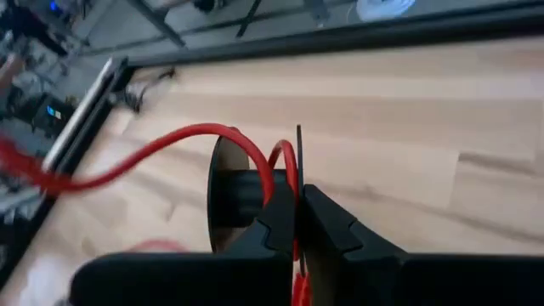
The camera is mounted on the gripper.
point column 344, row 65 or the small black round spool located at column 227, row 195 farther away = point column 344, row 65
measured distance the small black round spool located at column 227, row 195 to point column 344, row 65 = 8.3 inches
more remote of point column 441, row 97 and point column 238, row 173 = point column 441, row 97
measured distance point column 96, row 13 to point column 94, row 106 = 185.2 inches
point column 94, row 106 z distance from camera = 21.6 inches
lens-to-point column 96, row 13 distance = 162.8 inches
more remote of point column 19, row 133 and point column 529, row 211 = point column 19, row 133
